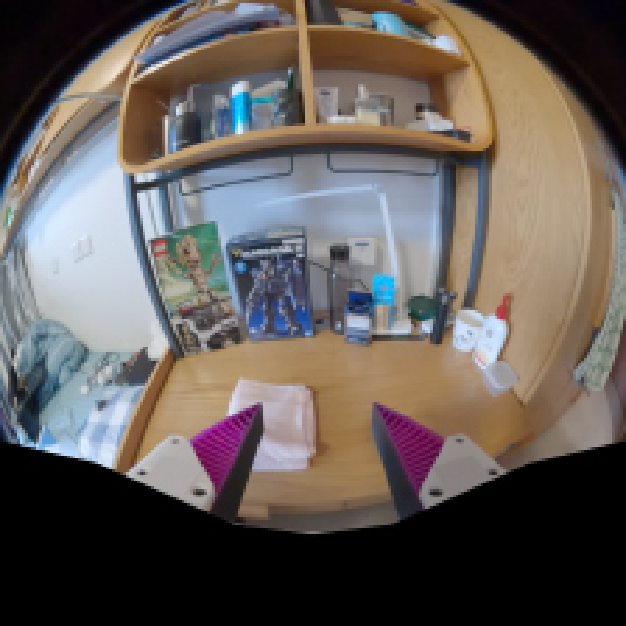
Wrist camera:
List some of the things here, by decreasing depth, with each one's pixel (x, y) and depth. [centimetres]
white desk lamp: [401, 325]; 70.6 cm
dark water bottle: [339, 280]; 65.1 cm
small blue box: [359, 306]; 64.5 cm
small blue box: [384, 286]; 62.7 cm
blue robot model box: [269, 269]; 60.0 cm
LEGO box: [188, 261]; 58.0 cm
white cup: [468, 322]; 57.6 cm
white bottle with red cap: [493, 336]; 48.4 cm
pink folded towel: [289, 415]; 46.8 cm
clear plastic container: [498, 378]; 44.5 cm
clear plastic container: [261, 107]; 34.3 cm

